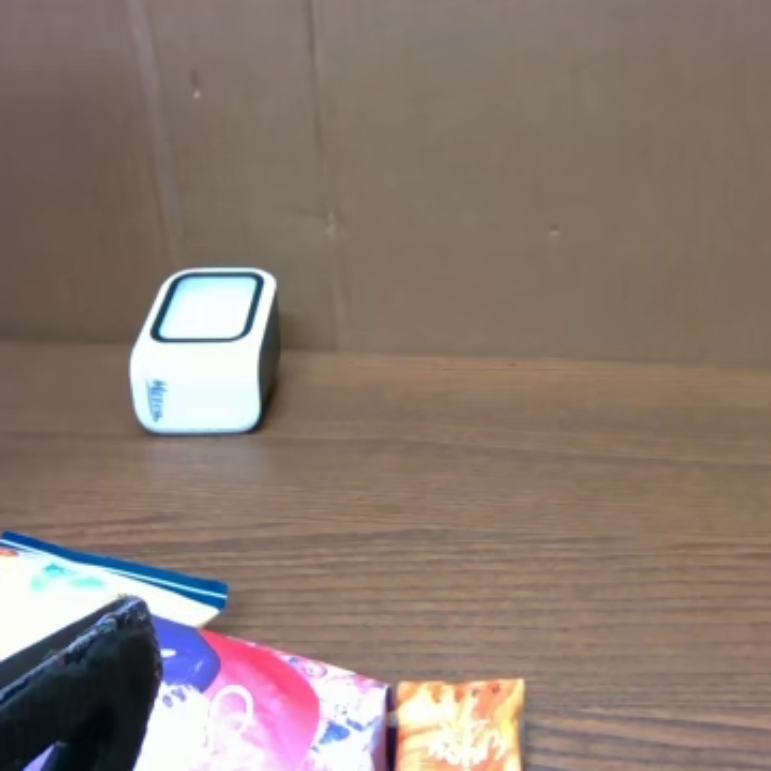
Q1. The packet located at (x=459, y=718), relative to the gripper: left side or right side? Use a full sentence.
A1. Relative to the gripper, the packet located at (x=459, y=718) is on the left.

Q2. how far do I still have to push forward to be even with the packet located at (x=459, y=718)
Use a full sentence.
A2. The gripper's remaining advance to be level with the packet located at (x=459, y=718) is 0.113 meters.

